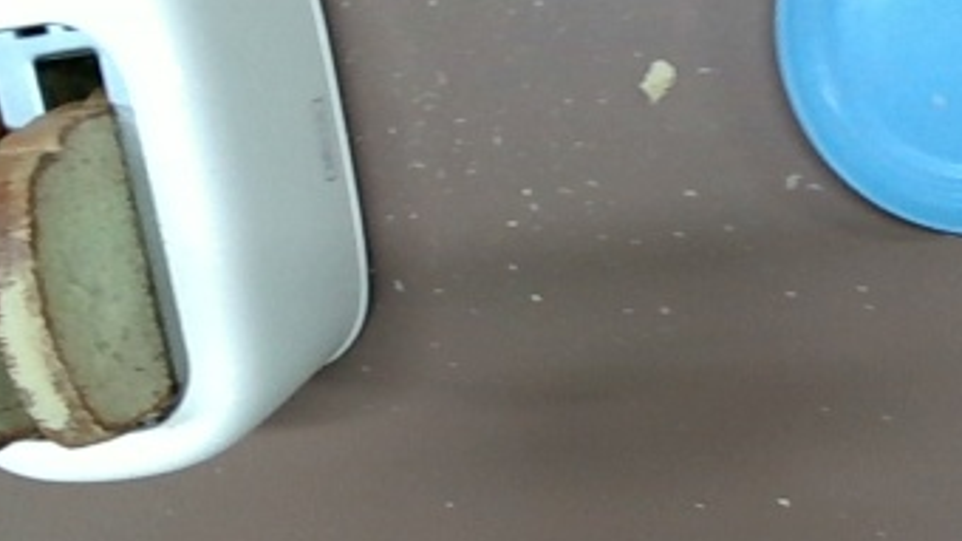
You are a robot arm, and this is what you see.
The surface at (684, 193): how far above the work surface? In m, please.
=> 0.000 m
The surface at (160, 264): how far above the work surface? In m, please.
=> 0.158 m
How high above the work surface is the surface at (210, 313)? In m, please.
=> 0.160 m
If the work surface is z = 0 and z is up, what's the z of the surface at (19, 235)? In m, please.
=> 0.231 m
